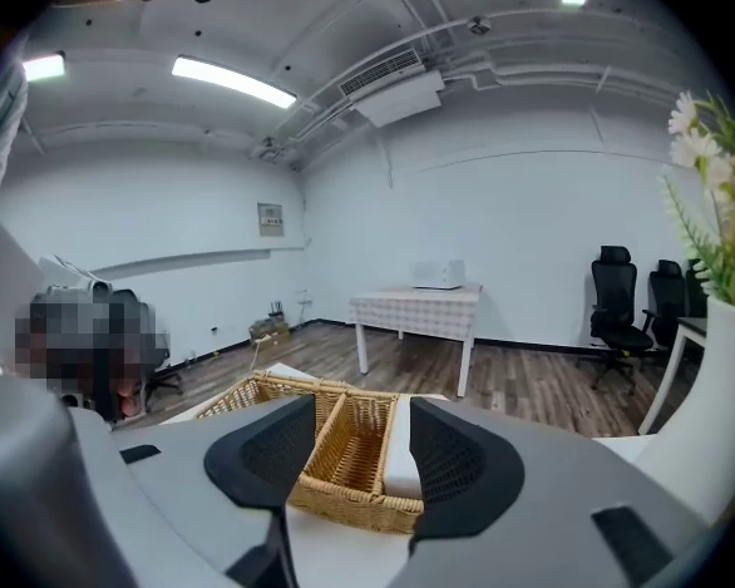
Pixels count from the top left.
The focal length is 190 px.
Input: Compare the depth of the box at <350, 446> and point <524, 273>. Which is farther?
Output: Point <524, 273>, it's more distant.
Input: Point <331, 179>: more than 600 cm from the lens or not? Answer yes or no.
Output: no
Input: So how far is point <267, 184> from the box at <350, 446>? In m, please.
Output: The distance is about 3.462 m.
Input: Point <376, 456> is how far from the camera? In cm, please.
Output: 19.7 cm, roughly.
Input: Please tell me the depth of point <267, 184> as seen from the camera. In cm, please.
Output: 259.5 cm, roughly.
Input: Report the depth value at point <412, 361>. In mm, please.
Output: Its depth is about 1896 mm.
